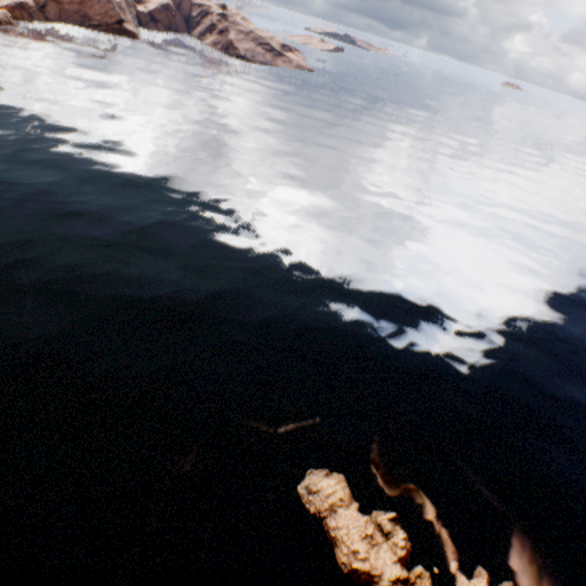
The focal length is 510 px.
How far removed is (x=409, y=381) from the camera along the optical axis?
34081 mm

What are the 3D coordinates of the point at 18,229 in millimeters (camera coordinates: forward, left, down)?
(36312, 19480, -4615)

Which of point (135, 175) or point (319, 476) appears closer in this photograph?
point (319, 476)

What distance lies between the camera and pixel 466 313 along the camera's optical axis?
4372 cm

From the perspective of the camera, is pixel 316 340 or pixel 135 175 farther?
pixel 135 175

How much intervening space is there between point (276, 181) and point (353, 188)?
10.9m

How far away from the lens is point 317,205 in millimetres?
55074

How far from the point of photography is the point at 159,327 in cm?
3191

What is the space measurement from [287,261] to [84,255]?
15.7 metres

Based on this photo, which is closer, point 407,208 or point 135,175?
point 135,175

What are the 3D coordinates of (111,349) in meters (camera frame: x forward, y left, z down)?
(29.35, 10.03, 2.95)

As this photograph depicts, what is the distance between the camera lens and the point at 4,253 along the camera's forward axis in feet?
111

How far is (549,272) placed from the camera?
5646cm

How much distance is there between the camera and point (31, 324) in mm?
29262

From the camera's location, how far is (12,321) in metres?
29.1

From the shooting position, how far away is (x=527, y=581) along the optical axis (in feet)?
81.5

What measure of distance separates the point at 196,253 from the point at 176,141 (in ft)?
86.3

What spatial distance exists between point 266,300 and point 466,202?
4445 cm

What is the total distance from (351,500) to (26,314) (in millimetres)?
20047

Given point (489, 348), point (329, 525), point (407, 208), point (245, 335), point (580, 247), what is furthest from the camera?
point (580, 247)

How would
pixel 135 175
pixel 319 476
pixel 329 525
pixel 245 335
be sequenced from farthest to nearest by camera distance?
pixel 135 175, pixel 245 335, pixel 319 476, pixel 329 525

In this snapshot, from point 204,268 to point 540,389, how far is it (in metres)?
25.5

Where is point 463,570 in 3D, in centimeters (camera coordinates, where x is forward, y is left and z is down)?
(2442, -738, 1172)
